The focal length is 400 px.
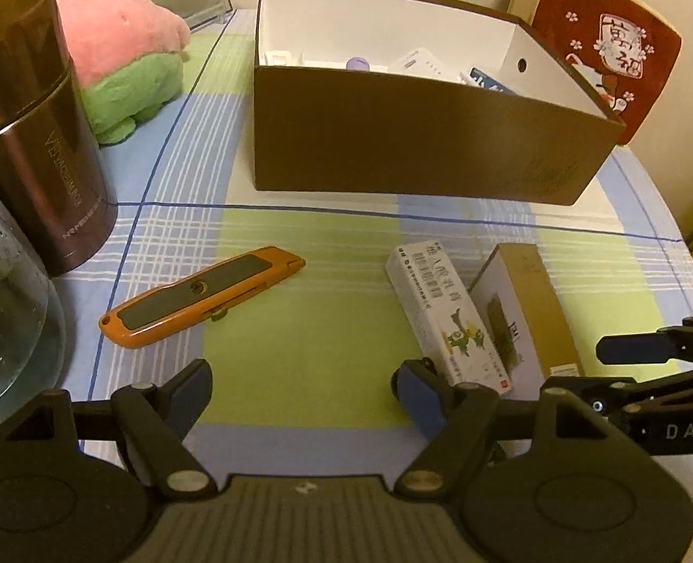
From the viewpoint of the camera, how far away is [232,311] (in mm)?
266

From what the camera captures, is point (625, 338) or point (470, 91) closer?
point (625, 338)

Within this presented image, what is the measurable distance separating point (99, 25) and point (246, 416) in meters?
0.331

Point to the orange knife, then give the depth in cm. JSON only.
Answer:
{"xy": [202, 296], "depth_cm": 24.7}

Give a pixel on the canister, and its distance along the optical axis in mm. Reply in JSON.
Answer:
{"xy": [21, 122], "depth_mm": 152}

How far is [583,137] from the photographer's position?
0.304m

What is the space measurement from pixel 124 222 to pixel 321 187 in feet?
0.556

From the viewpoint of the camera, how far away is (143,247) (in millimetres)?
281

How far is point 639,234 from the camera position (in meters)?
0.402

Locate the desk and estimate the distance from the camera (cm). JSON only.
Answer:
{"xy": [316, 228], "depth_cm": 31.8}

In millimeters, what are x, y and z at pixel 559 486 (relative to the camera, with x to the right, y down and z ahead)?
(38, 35, 56)

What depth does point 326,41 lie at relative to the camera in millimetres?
437

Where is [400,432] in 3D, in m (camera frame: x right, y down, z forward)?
(0.035, 0.095, 0.239)

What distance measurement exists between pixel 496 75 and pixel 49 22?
0.551 metres

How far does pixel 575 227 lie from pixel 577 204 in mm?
42

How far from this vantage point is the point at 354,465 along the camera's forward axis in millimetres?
223

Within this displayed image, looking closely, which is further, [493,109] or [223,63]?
[223,63]

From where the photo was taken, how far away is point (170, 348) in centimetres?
24.2

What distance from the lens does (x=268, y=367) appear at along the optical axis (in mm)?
249

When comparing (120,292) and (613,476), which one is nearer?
(613,476)
